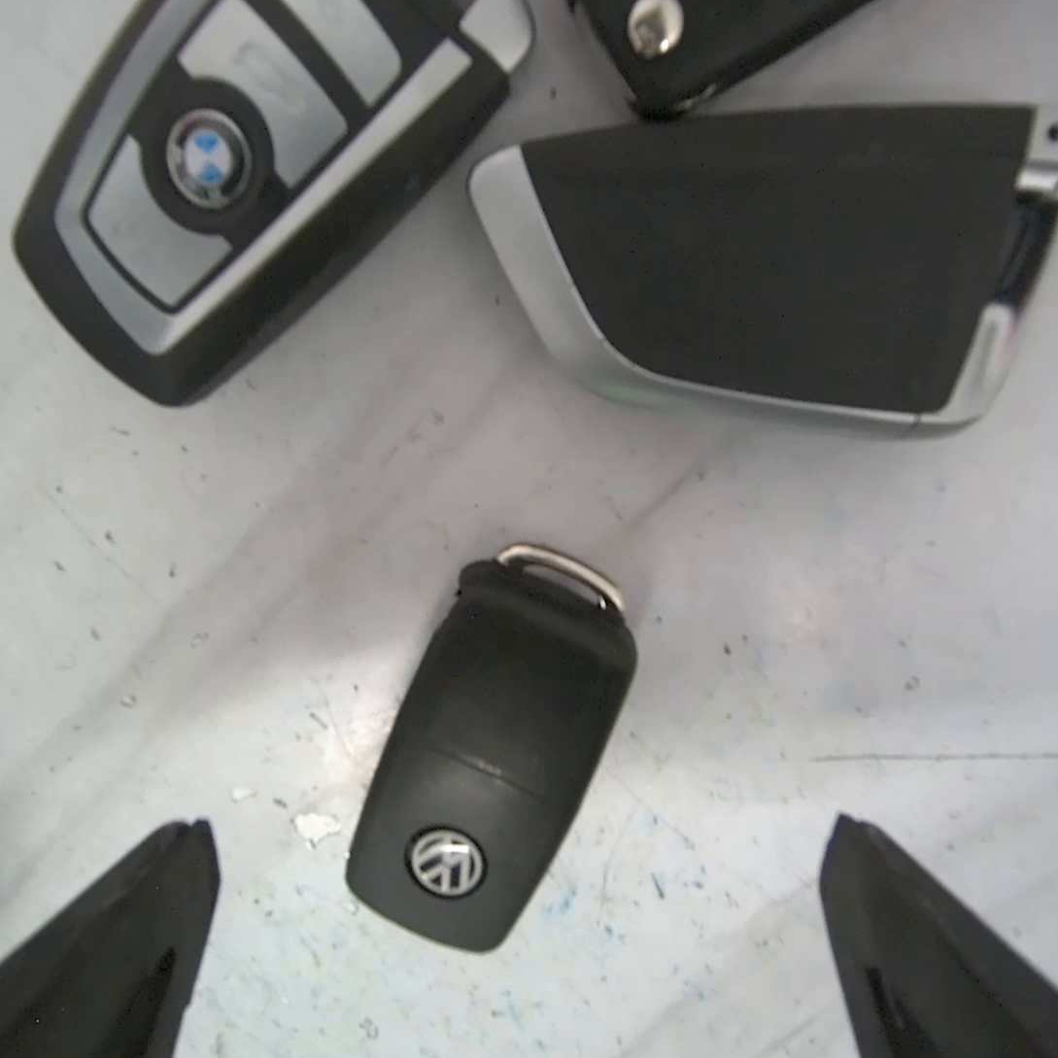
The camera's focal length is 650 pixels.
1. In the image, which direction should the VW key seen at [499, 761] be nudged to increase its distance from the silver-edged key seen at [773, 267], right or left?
Left
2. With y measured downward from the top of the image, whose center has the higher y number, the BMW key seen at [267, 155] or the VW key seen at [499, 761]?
The VW key
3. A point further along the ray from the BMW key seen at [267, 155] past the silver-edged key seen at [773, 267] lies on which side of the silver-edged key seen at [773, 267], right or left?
Right
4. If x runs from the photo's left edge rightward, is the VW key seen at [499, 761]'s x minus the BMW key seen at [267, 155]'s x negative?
No
